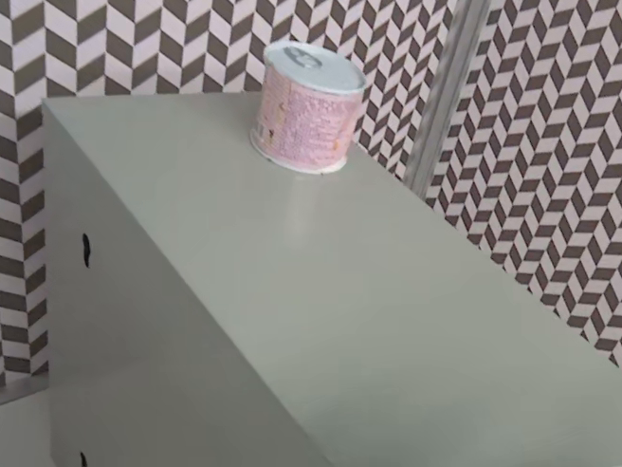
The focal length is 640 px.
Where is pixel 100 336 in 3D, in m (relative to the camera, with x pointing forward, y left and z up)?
(0.473, 0.144, -0.073)

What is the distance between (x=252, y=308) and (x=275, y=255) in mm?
50

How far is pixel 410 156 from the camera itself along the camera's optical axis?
1005mm

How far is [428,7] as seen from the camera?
2.800 ft

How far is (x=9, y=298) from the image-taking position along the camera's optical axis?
684 mm

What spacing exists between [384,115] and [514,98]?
0.18 m

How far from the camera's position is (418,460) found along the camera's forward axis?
0.29 metres

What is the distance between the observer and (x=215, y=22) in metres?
0.67

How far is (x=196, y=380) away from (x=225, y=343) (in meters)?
0.05

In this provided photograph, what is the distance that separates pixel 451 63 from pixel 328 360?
67.9 centimetres

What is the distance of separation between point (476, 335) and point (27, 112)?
1.433ft

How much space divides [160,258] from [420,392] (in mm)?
161

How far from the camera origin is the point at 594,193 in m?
0.81

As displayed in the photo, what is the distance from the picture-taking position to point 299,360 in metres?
0.33

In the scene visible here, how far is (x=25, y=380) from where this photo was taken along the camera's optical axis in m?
0.73

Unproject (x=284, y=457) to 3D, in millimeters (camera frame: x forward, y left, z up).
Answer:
(312, 10, -106)

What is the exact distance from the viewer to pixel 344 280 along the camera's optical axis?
0.39 m

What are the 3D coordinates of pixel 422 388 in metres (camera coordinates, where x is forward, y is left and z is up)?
(0.331, -0.063, -0.079)
